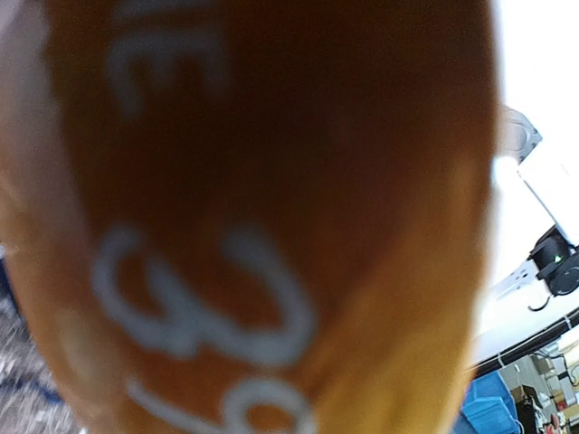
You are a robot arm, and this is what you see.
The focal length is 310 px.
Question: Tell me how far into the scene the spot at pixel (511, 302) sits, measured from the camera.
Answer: 39.2 cm

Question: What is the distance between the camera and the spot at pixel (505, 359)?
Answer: 59.4 cm

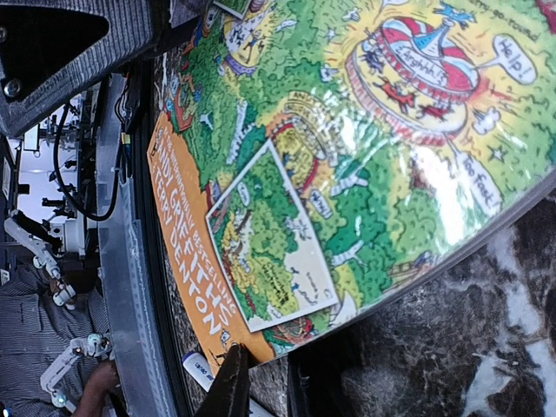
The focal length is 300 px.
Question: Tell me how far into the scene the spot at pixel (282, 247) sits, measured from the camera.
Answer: 7.6 cm

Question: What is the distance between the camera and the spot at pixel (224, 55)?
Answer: 9.6 cm

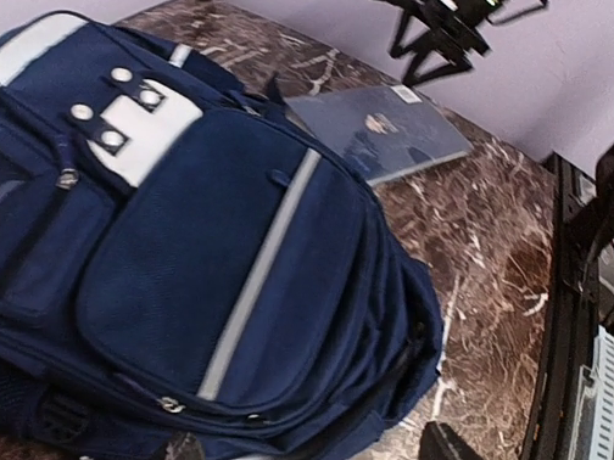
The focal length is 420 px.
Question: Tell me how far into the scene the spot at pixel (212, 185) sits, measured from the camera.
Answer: 31.1 cm

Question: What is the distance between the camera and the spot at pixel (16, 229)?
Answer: 23.0 cm

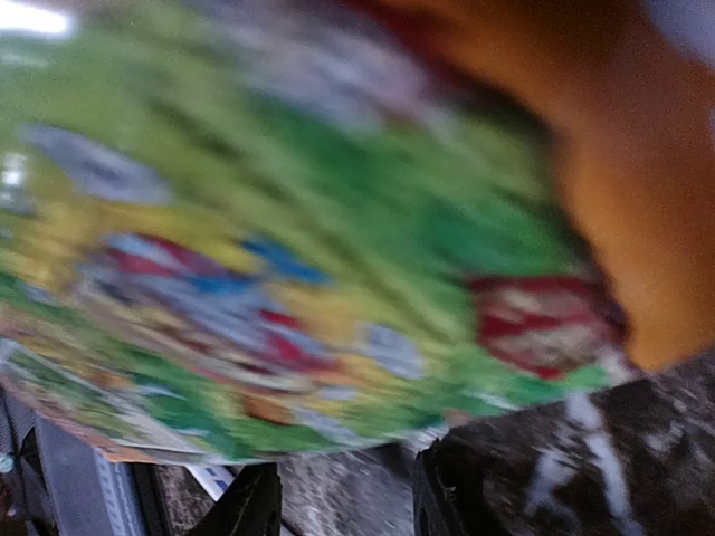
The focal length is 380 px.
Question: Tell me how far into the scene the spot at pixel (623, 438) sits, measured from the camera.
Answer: 6.7 cm

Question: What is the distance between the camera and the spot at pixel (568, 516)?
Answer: 7.2 cm

